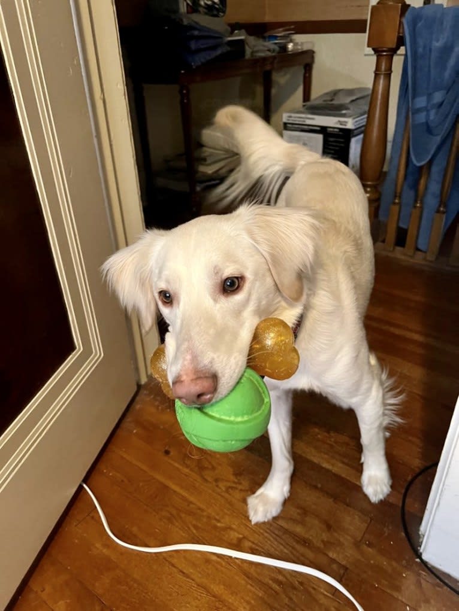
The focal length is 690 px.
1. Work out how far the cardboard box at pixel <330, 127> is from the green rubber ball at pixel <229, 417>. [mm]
1536 mm.
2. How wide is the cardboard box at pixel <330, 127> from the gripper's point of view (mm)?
257 mm.
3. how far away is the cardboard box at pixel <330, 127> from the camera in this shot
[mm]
2179 mm.
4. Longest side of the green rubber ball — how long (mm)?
115 mm.
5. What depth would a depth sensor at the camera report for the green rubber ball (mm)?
850 mm.
